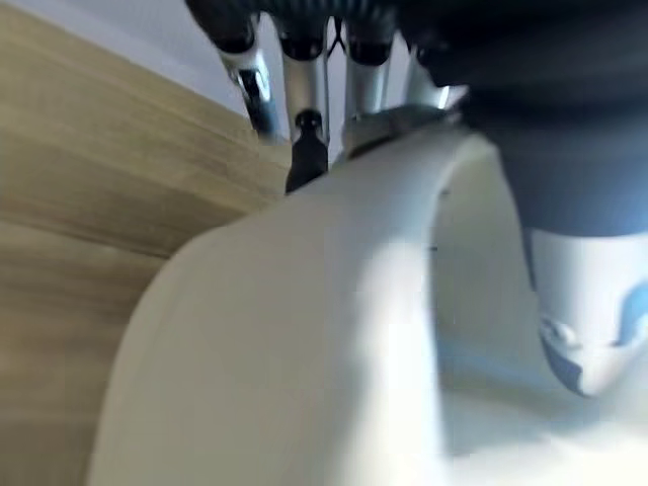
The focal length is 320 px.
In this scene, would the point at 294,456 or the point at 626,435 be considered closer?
the point at 294,456

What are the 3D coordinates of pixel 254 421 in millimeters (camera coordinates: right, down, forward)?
(-22, 46, 91)

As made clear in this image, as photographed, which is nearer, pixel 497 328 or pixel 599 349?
pixel 599 349

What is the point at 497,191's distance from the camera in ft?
0.30

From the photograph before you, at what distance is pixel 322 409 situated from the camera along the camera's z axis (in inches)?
2.80

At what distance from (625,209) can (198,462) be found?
12.9 cm

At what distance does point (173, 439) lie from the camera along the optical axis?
0.359 ft

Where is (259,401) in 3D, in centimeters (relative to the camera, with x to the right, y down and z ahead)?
(-2.1, 4.1, 9.1)

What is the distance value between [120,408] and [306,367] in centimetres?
10.5

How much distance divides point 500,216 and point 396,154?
0.05 metres

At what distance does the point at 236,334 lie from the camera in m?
0.11

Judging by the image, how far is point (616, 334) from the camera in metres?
0.08

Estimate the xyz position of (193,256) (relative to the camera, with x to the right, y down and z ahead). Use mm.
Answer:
(-58, -2, 135)

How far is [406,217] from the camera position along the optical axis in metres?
0.07

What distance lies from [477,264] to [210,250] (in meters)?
0.11

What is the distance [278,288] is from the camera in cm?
9.6

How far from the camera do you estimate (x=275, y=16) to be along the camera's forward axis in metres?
0.09

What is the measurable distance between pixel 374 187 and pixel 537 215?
0.115 ft

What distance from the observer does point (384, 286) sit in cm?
6.9

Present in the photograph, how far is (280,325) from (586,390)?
9.5cm

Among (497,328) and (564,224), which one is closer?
(564,224)
